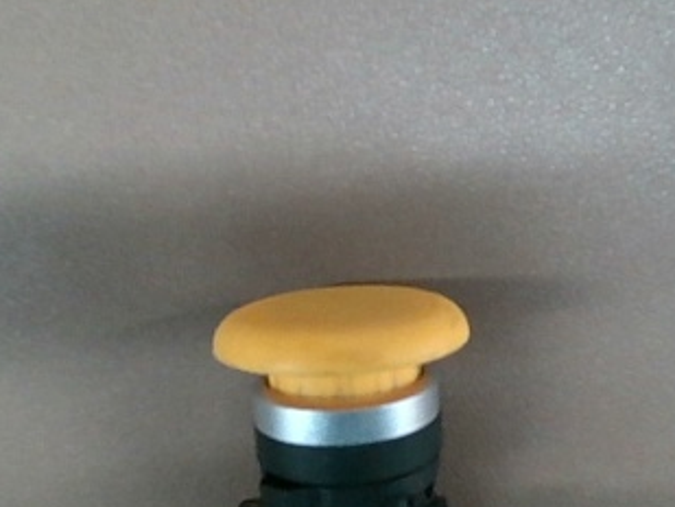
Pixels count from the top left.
What's the depth of the yellow button located at column 354, row 344 in this frame? A rough figure will do. Don't use digits. -> Twelve centimetres
